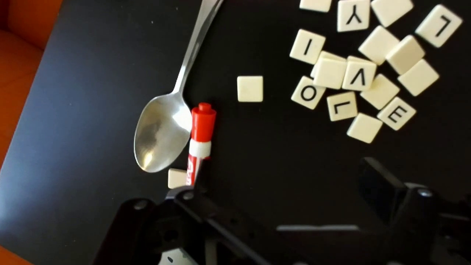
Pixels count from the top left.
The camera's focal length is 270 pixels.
Operator: Teleop here, how wide is the single tile at (250, 88) so I can set the jaws in inches? Digits only.
Robot: 0.7
Operator: Roughly how far is the dark table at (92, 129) from the spoon at (160, 133) in the actual scene in inches? Digits only.
Robot: 2.6
Operator: How much is the distance from the marker at (201, 129) to the blank tile at (176, 178) in inches? Digits only.
Robot: 2.3
